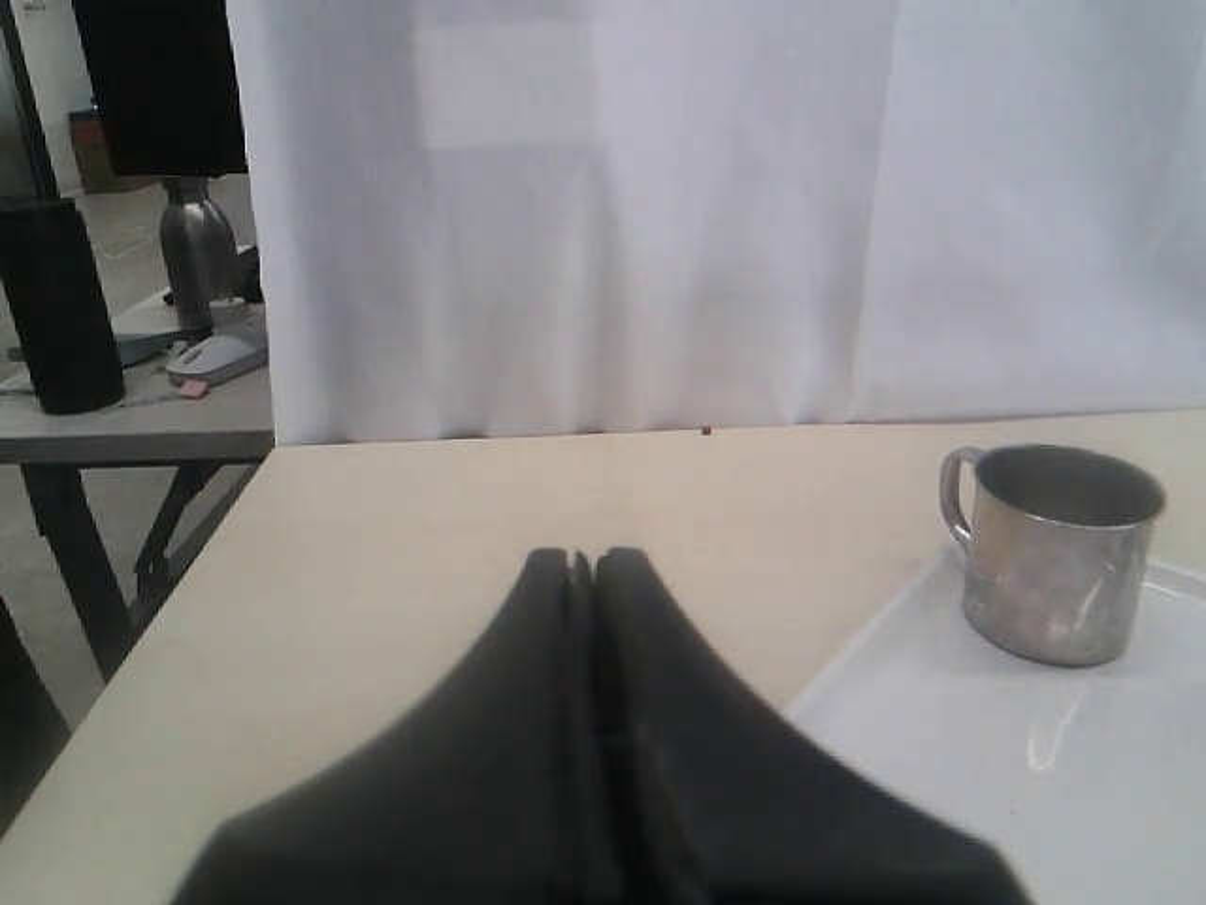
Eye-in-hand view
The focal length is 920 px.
> Which side of the frame, left or right, holds the tray mug?
right
> Because of the tray mug, which side of the frame is the risky lane, left or right?
right
